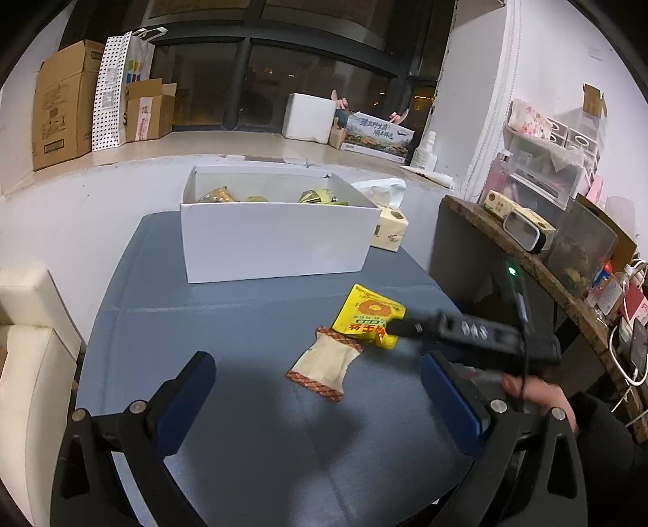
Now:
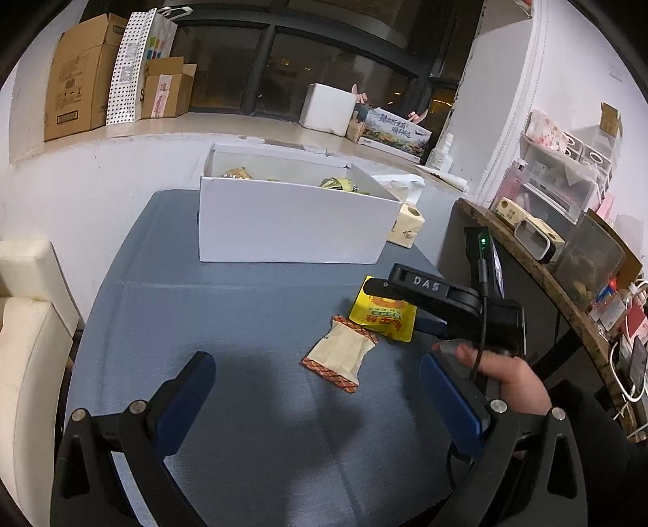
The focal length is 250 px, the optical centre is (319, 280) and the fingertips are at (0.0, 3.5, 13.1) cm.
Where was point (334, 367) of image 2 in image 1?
[318, 378]
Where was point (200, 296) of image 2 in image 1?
[190, 317]
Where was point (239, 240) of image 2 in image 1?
[224, 260]
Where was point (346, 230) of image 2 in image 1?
[327, 242]
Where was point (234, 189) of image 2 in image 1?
[213, 212]
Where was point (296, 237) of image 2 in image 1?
[278, 253]
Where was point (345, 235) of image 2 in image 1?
[326, 246]
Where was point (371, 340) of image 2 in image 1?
[355, 348]
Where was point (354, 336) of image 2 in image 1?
[337, 347]
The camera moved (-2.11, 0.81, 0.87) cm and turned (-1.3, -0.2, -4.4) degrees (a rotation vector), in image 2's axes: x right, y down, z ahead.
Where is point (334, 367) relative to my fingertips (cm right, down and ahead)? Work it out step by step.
Same point in image 1: (318, 378)
Lens distortion: small
With the camera's turn undone = (318, 378) rotated by (1.3, 0.2, 4.4) degrees = (312, 371)
Disparity in x = 312 - 334 = -22 px
Pixels from centre = 312 - 319 = -7 px
Depth = (focal length * move right - pixels from centre * move ahead) / disparity = (250 * (-2.11) - (-7) * 0.87) / (-22) = (-527.5 - (-6.09)) / (-22) = -521.41 / (-22) = 23.7 cm
Right of the camera ≈ 1.5 cm
Down from the camera ≈ 8.6 cm
From the fingertips = (right, down, depth) - fingertips = (1.5, 8.6, 23.7) - (0.0, 3.5, 13.1) = (1.5, 5.1, 10.6) cm
Between the fingers? no
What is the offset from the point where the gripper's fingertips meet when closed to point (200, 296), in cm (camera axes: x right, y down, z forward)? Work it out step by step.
Same point in image 1: (190, 317)
Lens distortion: too large to triangulate
Depth by eye ≈ 26.8 cm
Right of the camera ≈ -14.0 cm
Down from the camera ≈ 1.9 cm
From the fingertips = (right, down, depth) - fingertips = (-14.0, 1.9, 26.8) - (0.0, 3.5, 13.1) = (-14.0, -1.6, 13.7) cm
Between the fingers? no
